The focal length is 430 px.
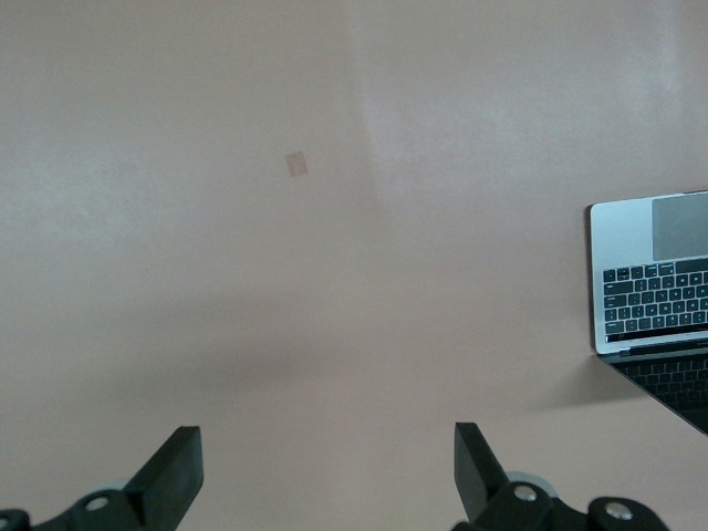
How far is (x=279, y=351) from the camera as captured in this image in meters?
0.60

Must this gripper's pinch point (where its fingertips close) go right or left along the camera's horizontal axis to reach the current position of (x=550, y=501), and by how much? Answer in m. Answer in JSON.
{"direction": "right", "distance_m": 0.056}

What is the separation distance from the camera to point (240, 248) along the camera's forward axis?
0.58 meters

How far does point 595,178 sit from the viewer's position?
56.6 centimetres

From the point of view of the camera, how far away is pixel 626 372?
1.756ft

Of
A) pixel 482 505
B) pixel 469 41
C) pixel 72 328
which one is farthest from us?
pixel 72 328

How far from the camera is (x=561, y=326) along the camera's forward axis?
0.60 metres

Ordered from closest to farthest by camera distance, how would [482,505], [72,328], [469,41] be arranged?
[482,505], [469,41], [72,328]

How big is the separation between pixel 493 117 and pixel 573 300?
27.1cm

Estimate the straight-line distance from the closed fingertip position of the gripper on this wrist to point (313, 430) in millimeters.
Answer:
487

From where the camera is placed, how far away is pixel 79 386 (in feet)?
2.00

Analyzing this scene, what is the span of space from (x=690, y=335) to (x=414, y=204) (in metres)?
0.43

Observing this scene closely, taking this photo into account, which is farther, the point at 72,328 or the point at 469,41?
the point at 72,328

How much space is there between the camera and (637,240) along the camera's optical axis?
0.57 meters

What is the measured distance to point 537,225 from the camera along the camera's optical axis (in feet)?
1.89

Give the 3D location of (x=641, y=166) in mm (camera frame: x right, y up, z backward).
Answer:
(376, 138, -564)

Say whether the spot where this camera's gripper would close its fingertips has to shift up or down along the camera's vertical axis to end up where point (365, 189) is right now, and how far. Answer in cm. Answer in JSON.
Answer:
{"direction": "up", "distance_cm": 16.9}

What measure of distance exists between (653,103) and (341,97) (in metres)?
0.41

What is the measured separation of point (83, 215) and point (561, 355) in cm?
68.7

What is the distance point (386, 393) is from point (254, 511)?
271 mm

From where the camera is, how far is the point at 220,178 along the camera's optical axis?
567 millimetres

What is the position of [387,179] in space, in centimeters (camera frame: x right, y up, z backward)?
(4.0, 12.0, -56.7)

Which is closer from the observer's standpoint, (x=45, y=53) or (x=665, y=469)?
(x=45, y=53)

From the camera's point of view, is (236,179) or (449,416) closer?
(236,179)

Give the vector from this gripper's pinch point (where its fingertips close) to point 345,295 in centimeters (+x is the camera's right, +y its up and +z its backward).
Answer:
(-0.6, 2.7, -42.5)

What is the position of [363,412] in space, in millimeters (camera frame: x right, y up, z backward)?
(9, -203, -614)

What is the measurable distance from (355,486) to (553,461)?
0.29m
